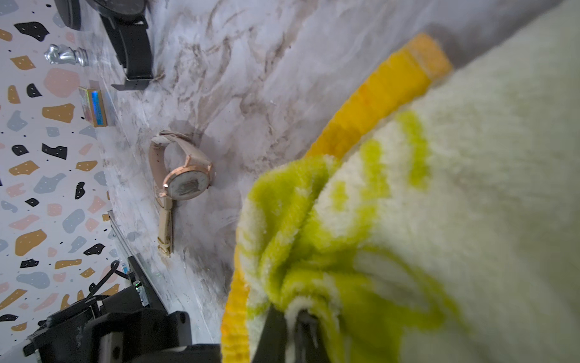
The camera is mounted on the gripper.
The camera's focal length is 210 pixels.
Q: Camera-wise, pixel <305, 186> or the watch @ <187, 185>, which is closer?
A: pixel <305, 186>
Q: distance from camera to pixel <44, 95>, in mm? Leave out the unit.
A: 464
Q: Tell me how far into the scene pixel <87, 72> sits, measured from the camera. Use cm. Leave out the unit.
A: 41.2
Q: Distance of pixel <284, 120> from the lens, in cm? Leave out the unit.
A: 10.6
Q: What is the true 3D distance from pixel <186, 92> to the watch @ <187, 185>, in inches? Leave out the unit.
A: 2.7
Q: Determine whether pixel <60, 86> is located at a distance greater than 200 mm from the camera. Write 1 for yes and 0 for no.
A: 1
